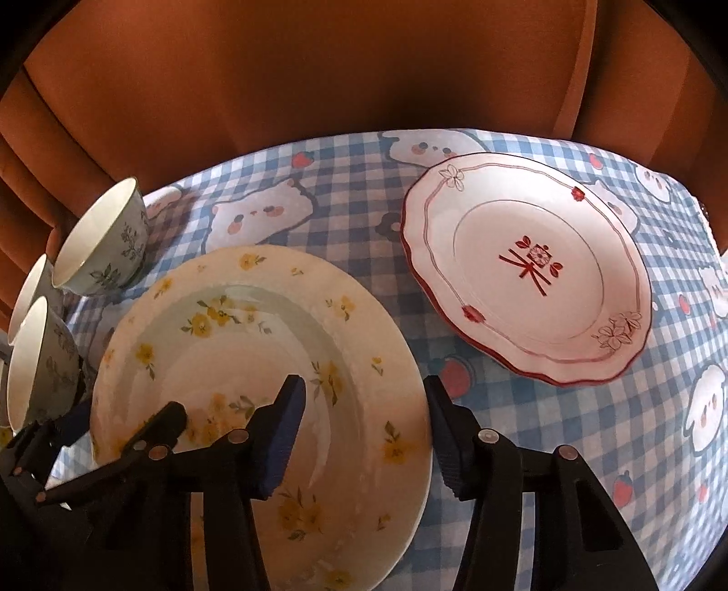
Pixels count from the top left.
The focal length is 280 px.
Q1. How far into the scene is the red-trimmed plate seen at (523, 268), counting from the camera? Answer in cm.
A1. ~15.5cm.

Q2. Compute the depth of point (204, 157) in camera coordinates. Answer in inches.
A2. ~10.1in.

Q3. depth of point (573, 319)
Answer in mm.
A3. ~138mm.

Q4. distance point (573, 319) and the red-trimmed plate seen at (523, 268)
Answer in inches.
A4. ~1.8in.

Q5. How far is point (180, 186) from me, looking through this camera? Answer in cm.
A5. ~26.6cm.

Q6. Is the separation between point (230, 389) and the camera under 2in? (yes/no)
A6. No.

